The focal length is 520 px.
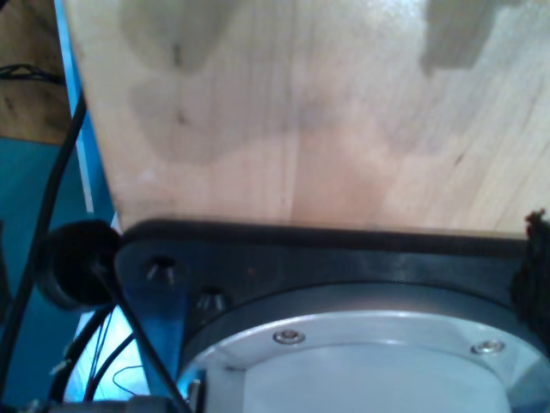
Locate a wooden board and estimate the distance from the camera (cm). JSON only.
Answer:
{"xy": [301, 113], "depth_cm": 10.9}

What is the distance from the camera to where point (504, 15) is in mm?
93

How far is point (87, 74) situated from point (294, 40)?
0.134 ft

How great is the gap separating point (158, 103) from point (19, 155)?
118.8 cm

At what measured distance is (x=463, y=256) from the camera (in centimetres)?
13.5

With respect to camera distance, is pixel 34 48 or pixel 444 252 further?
pixel 34 48

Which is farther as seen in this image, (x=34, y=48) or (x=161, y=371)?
(x=34, y=48)

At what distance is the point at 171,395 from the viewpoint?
0.156 meters

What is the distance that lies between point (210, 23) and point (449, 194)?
0.224ft

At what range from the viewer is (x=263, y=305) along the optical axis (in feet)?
0.447

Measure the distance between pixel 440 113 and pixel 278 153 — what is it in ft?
0.116

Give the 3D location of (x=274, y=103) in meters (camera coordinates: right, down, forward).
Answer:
(0.000, -0.022, 0.107)

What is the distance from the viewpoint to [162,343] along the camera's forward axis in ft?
0.554

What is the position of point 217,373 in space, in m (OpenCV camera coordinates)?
(-0.016, 0.047, 0.151)

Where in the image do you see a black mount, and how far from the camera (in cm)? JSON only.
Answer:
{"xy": [326, 249], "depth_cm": 13.4}

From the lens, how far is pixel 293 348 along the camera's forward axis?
14.2 cm

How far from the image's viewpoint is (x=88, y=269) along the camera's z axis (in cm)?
14.9

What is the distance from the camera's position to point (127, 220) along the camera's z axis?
0.136 metres
